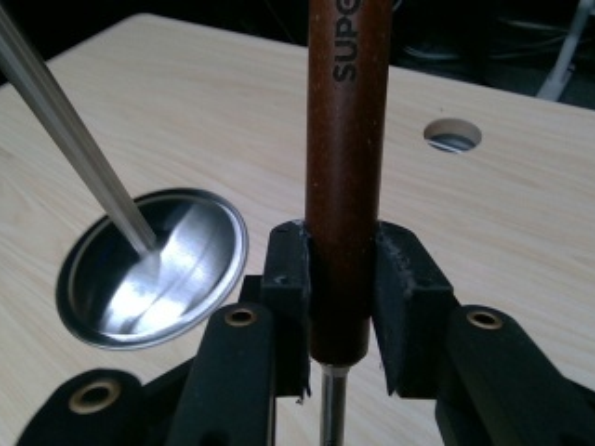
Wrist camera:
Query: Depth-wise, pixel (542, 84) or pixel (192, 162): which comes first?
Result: Pixel (192, 162).
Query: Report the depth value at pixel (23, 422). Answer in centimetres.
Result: 24.2 cm.
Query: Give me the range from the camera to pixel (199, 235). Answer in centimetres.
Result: 31.3 cm.
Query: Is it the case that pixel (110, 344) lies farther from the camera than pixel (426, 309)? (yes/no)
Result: Yes.
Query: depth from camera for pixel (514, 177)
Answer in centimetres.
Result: 31.2 cm.
